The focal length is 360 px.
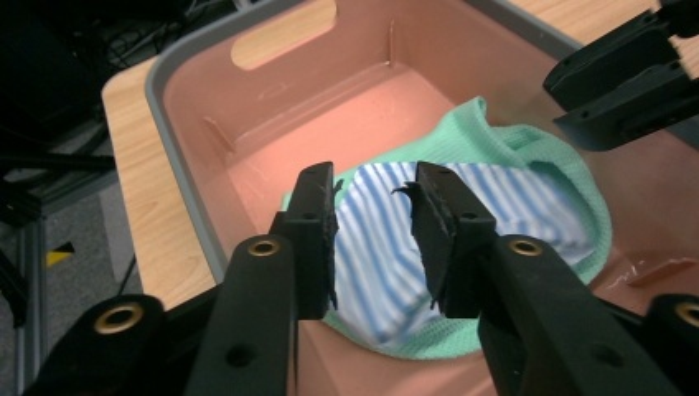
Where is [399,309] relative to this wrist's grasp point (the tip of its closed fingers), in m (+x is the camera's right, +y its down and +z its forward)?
(0.013, 0.049, 0.053)

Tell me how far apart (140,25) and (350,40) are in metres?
1.733

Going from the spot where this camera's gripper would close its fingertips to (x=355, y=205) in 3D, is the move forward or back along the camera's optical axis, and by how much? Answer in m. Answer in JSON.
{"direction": "forward", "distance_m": 0.085}

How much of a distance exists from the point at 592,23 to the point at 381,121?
0.666 ft

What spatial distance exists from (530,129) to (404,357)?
14.8cm

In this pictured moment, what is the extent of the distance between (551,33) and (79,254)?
1.248 metres

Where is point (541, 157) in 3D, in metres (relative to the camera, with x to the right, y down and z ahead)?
(0.108, -0.023, 0.201)

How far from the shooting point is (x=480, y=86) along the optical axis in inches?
9.38

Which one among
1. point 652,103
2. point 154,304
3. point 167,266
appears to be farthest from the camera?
point 167,266

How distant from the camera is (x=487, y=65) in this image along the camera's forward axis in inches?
8.78

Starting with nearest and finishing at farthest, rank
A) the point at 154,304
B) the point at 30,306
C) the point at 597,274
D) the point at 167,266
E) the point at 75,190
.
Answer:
the point at 154,304 < the point at 597,274 < the point at 167,266 < the point at 30,306 < the point at 75,190

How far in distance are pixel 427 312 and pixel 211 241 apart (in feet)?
0.336

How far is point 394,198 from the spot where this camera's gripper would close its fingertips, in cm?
8.8

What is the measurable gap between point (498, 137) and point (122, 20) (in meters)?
1.916

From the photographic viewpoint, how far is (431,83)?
0.940ft

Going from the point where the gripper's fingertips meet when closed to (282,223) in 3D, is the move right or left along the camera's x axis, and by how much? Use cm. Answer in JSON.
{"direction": "left", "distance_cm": 2.5}

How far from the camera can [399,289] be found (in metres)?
0.170

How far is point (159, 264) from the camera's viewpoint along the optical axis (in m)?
0.246

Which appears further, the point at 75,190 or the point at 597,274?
the point at 75,190

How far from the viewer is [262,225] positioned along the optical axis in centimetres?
24.5

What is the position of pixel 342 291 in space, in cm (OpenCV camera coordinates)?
(-0.4, 4.6, 17.7)

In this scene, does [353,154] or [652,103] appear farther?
[353,154]

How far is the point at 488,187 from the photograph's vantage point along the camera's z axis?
7.94 inches

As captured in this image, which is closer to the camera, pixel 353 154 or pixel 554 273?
pixel 554 273

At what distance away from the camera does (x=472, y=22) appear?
0.216m

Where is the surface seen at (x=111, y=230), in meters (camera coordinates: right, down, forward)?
(-0.707, 0.094, 1.053)

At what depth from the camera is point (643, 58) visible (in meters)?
0.136
